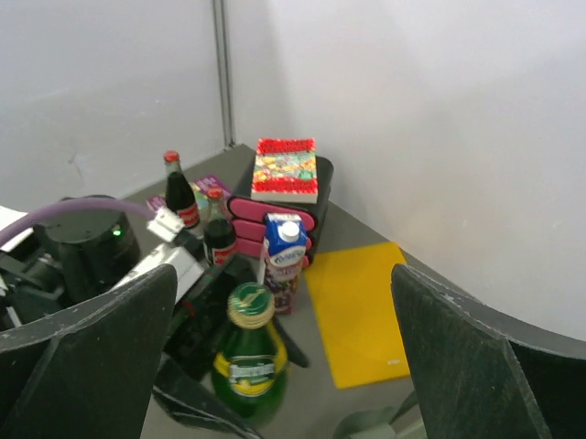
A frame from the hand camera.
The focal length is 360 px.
1. Please compute the straight-line distance between the green bottle at column 245, row 358 and the spot at pixel column 504, row 62. Report lengths in millimetres.
587 millimetres.
2. Tell me the distance from the camera to the green bottle at column 245, row 358. Report lengths in millimetres.
260 millimetres.
3. Estimate how far from the lens the spot at pixel column 504, row 62 is. Report lengths in millimetres.
556 millimetres.
